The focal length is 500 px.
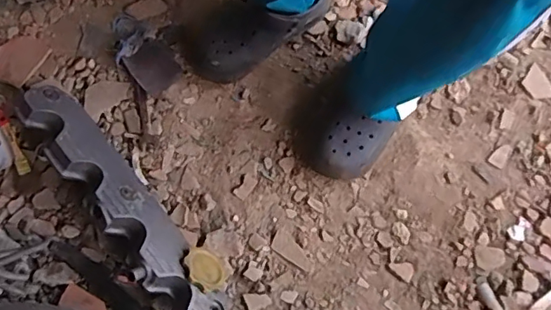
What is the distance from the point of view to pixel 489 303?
34.02 inches

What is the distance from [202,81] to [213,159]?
150 millimetres

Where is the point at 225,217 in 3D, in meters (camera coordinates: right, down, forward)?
(-0.087, 0.105, 0.840)

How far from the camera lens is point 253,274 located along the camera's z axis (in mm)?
819

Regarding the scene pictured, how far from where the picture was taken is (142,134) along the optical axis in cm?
85.7

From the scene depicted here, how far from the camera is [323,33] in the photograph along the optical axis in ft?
3.173

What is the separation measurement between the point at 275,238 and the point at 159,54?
397 millimetres

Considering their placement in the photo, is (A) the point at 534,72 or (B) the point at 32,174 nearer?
(B) the point at 32,174

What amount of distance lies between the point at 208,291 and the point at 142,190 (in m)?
0.189

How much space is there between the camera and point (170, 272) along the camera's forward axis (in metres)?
0.715

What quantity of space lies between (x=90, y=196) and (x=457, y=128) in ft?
2.118

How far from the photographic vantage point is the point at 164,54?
0.917 m

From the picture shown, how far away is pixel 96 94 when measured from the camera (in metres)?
0.874

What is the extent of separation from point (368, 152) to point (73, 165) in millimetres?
476

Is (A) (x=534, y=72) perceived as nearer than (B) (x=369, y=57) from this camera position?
No

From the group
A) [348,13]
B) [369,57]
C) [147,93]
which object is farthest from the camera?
[348,13]

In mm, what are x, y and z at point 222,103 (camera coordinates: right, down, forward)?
(-100, -93, 907)

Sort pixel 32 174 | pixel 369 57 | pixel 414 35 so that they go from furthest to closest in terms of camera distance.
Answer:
pixel 32 174 → pixel 369 57 → pixel 414 35

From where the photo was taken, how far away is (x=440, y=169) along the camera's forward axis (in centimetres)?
91.5

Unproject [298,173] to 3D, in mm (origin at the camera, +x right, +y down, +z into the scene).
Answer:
(35, 32, 887)

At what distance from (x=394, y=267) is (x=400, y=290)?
0.037 metres

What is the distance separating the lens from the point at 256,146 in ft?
2.915

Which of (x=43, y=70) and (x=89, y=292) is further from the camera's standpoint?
(x=43, y=70)
